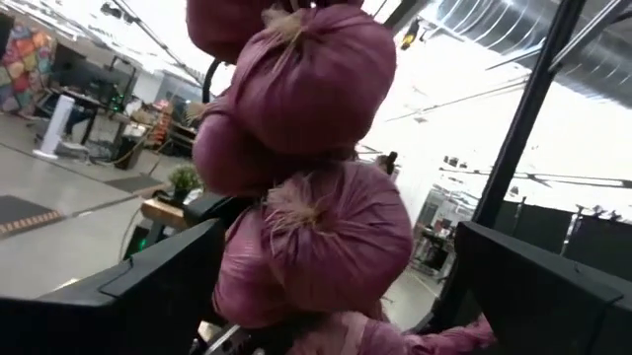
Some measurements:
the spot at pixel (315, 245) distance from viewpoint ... 10 cm.
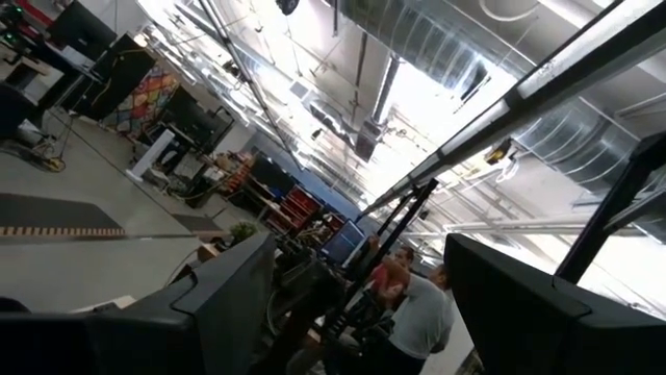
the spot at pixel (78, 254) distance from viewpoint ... 256 cm.
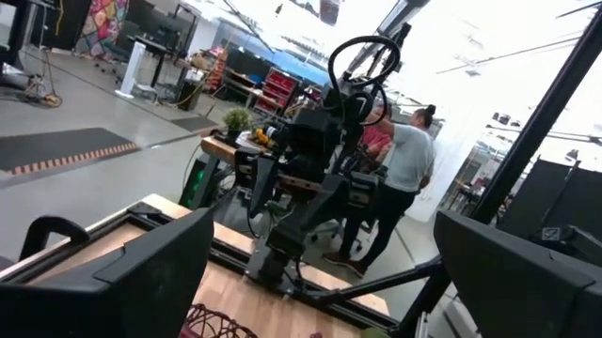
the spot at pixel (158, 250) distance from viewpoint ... 7 cm.
